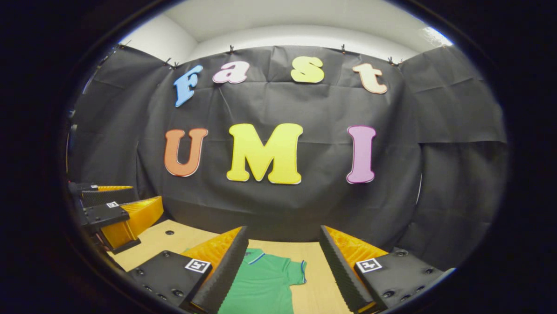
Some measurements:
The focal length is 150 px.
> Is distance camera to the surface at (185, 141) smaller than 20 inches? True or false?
false
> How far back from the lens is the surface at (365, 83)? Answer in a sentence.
It's about 27.5 inches away.
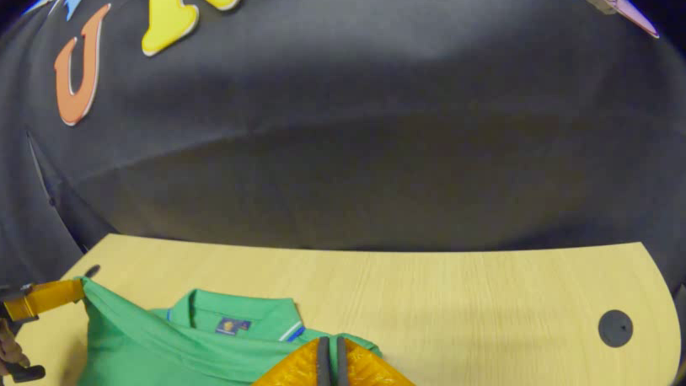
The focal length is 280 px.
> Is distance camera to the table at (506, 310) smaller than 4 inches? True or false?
false
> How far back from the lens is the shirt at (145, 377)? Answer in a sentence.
It's about 5.9 inches away.
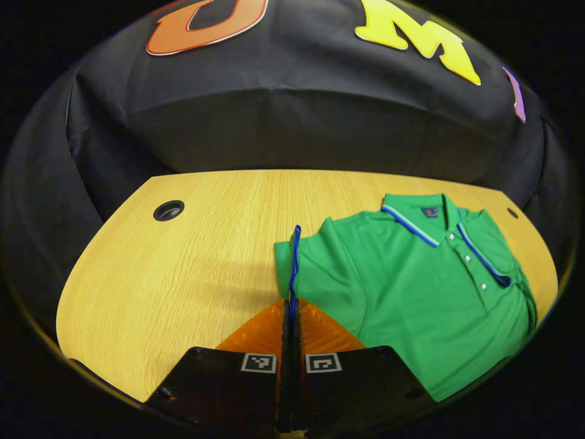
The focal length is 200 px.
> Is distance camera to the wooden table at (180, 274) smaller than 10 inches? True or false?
true
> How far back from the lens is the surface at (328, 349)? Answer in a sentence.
It's about 2.9 inches away.
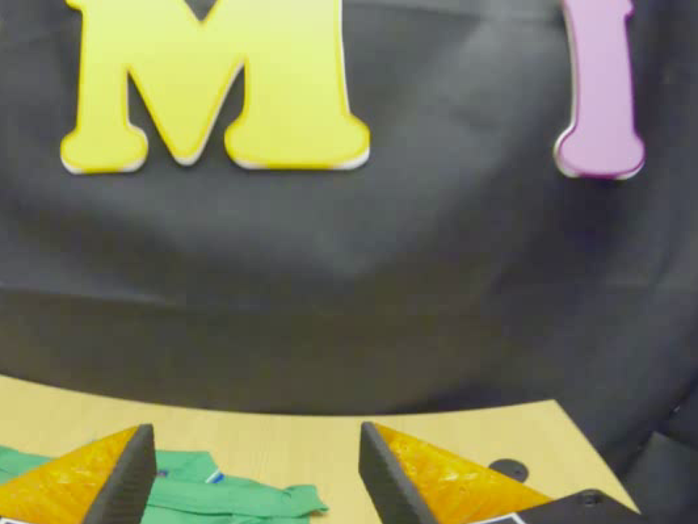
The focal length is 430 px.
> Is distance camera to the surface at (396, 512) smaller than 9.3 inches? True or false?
true
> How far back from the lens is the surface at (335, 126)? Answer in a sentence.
It's about 16.1 inches away.
